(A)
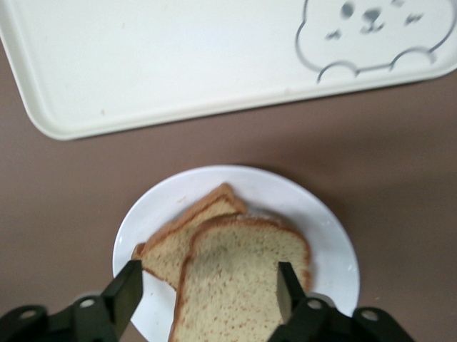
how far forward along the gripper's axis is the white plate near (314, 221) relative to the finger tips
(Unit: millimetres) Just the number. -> 66
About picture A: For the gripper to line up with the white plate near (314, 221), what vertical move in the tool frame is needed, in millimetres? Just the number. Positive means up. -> +11
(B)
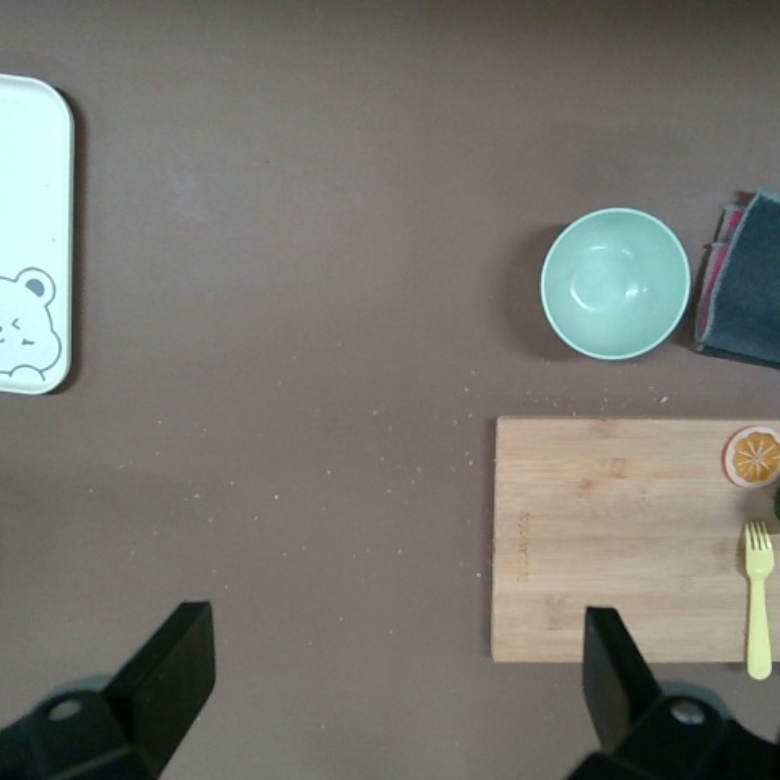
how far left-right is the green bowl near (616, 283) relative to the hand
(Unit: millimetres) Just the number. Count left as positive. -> -160
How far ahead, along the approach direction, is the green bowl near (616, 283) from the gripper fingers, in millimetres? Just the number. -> 386
